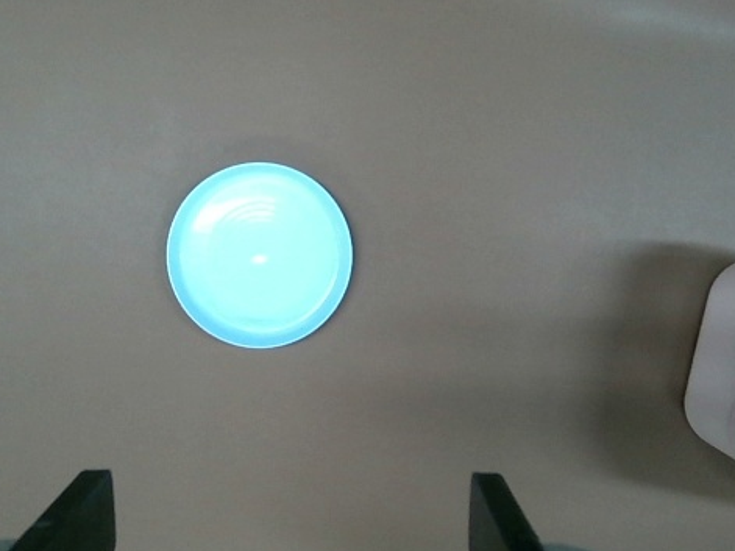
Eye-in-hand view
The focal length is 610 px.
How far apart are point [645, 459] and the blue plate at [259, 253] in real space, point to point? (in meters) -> 0.460
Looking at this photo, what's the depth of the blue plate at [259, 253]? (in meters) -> 0.614
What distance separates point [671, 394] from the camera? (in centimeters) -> 65.3
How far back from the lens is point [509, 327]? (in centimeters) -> 63.8
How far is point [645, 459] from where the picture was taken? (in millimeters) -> 654
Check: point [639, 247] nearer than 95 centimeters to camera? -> yes
